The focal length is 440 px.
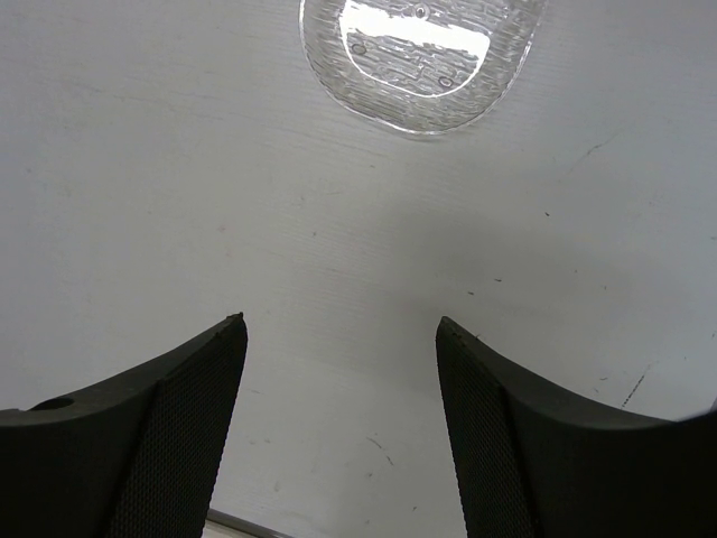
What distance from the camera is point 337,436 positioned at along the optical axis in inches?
15.52

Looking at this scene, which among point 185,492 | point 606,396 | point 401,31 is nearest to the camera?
point 185,492

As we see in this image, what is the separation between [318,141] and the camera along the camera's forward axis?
12.55 inches

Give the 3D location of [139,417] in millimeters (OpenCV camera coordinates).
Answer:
(-39, 25, 77)

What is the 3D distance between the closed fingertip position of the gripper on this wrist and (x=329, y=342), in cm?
22.2

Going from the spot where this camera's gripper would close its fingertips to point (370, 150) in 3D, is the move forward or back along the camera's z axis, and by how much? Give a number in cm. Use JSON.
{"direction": "forward", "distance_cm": 16.4}

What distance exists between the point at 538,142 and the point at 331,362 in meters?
0.23

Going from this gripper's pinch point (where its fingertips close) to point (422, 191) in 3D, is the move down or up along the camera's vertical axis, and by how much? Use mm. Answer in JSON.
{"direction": "up", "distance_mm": 77}

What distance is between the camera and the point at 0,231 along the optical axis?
1.311 ft

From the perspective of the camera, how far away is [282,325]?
0.37 metres

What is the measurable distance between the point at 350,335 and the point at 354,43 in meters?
0.22

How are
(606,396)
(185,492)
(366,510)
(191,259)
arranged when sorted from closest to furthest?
1. (185,492)
2. (606,396)
3. (191,259)
4. (366,510)

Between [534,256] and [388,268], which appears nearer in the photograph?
[534,256]

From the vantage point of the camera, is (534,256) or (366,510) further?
(366,510)

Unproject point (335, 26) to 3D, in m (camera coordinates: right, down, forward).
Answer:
(-0.016, -0.168, 0.293)

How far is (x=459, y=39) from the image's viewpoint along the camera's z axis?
28.1 centimetres

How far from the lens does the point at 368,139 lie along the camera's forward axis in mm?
311

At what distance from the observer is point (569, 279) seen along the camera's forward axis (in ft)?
1.03

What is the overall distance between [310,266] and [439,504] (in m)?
0.25

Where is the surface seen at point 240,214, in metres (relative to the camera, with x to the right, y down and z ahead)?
(-0.094, -0.048, 0.348)

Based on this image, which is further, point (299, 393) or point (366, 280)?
point (299, 393)

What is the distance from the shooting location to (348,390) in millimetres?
377

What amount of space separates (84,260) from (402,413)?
313 mm

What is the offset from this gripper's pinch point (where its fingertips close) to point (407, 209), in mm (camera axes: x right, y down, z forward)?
(42, -65, 172)

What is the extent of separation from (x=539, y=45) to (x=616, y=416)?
27.4 cm

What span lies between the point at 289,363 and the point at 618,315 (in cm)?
26.1

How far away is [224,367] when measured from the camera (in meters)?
0.12
